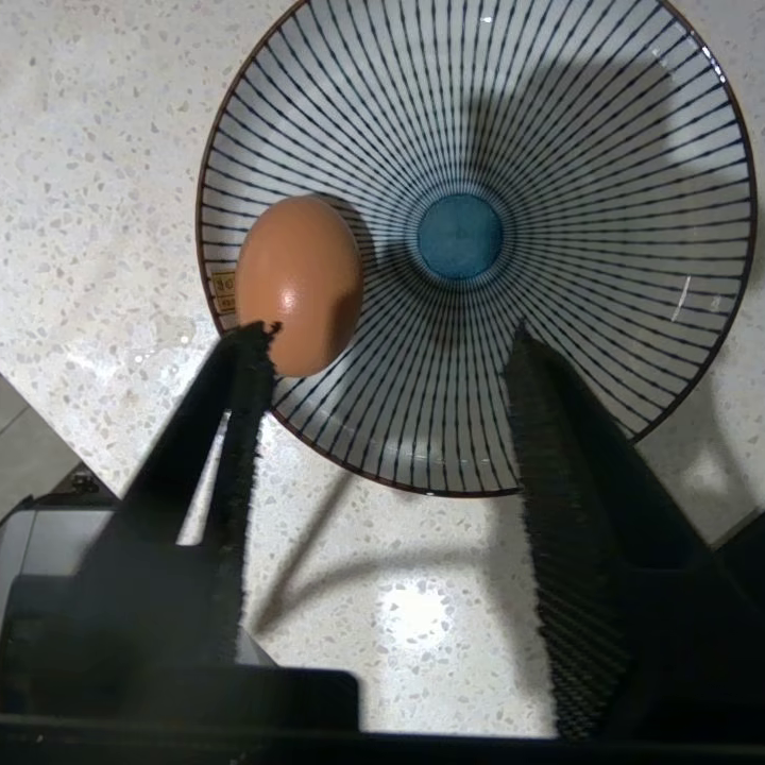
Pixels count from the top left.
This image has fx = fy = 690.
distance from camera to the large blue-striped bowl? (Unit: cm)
Approximately 23.9 cm.
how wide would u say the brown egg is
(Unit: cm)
The brown egg: about 4.1 cm.
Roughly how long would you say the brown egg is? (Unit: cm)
Maybe 5.9 cm.
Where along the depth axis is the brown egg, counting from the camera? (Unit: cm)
Maybe 21.9 cm.
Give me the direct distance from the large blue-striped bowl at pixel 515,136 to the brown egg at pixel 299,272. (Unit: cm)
About 9.3 cm.
